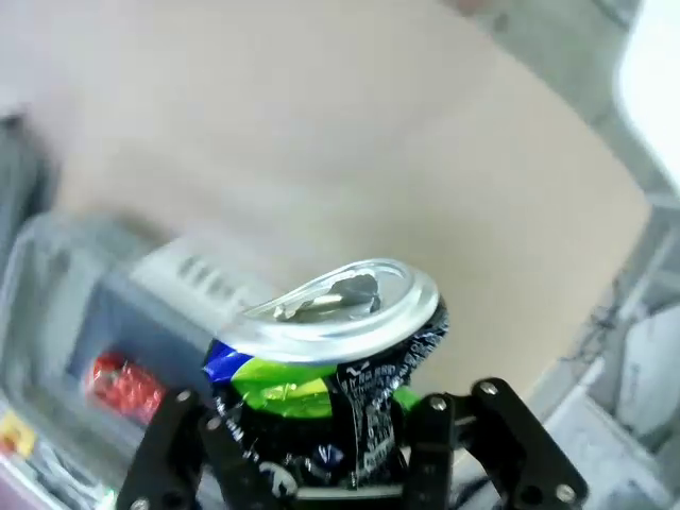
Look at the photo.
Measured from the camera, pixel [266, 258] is 12 in away.
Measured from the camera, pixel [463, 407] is 4 in away.
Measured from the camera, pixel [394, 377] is 4 in away.
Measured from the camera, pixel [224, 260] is 12 in away.
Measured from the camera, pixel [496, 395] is 4 in away.
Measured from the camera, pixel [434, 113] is 11 in away.
